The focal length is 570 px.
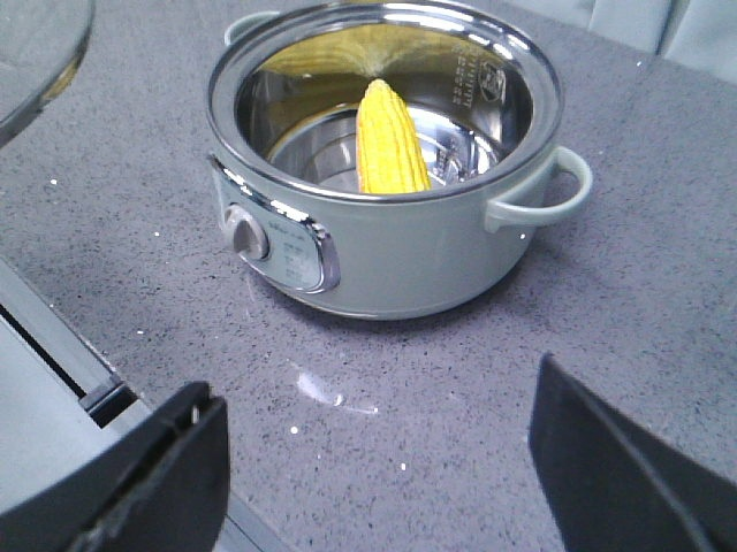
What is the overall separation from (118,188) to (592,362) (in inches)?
16.67

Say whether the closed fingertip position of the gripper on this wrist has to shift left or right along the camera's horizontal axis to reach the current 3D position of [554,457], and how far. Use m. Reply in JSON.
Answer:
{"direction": "right", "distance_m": 0.031}

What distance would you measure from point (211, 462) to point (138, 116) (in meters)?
0.556

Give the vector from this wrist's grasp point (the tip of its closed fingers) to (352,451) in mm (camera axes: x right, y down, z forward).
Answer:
(-11, 87, 240)

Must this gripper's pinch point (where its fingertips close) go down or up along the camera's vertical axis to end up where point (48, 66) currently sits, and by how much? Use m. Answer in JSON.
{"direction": "up", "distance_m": 0.117}

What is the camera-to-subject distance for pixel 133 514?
0.250 feet

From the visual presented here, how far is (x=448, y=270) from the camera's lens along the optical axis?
1.177 ft

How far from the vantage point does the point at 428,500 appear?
0.337 meters

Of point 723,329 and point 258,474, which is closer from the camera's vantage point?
point 258,474

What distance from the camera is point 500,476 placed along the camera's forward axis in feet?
1.136

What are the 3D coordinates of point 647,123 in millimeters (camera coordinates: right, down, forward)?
(282, -139, 570)

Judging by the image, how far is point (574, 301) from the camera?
1.412 feet

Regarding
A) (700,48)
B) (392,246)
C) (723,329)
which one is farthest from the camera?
(700,48)

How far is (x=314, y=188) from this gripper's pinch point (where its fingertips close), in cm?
21.2

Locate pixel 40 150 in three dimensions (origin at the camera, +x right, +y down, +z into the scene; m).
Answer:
(-0.313, -0.109, 0.552)

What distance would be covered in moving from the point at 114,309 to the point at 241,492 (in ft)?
0.581

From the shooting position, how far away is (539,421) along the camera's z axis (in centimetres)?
11.1

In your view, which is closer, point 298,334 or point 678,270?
point 298,334

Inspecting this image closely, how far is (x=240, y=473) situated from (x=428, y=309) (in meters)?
0.159

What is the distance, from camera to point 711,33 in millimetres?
603

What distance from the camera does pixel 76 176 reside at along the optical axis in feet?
1.730

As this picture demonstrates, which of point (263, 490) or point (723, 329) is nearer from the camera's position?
point (263, 490)

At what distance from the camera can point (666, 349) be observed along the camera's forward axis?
0.403 meters

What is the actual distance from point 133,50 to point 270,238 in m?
0.452

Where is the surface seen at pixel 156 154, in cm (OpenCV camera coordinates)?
(-20.1, -10.4, 54.7)

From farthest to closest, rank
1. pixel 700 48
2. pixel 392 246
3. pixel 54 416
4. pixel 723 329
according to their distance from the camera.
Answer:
pixel 54 416 > pixel 700 48 > pixel 723 329 > pixel 392 246

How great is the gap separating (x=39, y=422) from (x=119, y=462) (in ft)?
4.524
